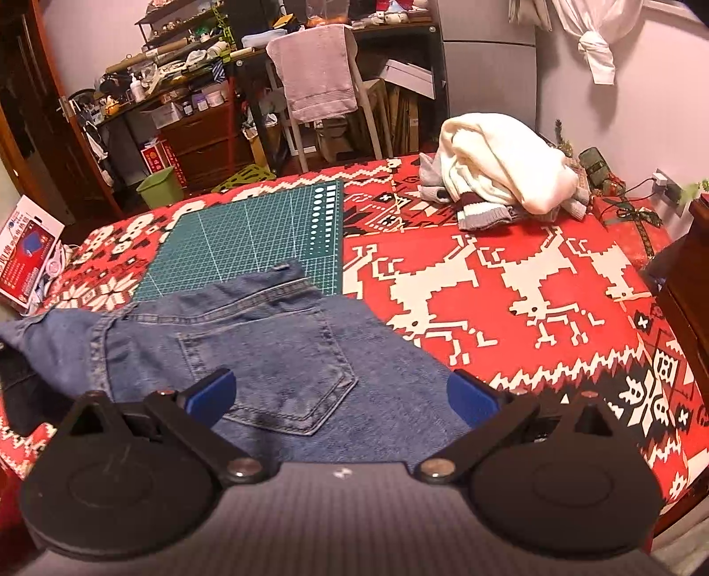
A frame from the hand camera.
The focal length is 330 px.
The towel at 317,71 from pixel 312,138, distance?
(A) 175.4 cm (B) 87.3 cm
B
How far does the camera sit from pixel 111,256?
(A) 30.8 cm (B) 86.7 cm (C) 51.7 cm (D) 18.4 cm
C
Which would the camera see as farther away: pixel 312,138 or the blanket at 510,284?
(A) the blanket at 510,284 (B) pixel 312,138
B
